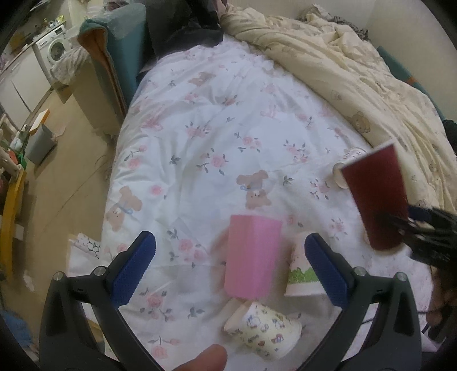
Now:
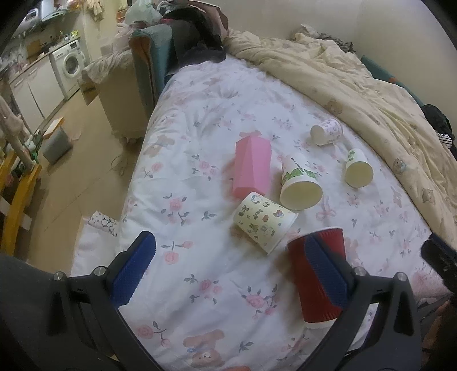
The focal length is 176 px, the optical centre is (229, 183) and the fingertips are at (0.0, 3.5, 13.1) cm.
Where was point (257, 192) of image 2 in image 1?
[256, 300]
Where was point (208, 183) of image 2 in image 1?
[192, 272]
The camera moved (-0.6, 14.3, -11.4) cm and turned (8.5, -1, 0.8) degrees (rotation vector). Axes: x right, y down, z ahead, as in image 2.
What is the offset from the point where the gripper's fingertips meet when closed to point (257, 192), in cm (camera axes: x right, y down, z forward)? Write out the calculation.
Match in image 1: (256, 300)
Lens distortion: too large to triangulate
Depth by eye ≈ 26.0 cm
Right of the camera = (x - centre x) · depth / focal length = (257 - 229) · 26.0 / 176 = 4.1 cm
Down from the camera = (y - centre y) · depth / focal length = (192 - 183) · 26.0 / 176 = 1.3 cm
Offset = (right, down, depth) - fingertips = (4.1, 1.3, 26.0) - (0.0, 3.5, 13.1) = (4.1, -2.2, 12.9) cm
Between the fingers? no
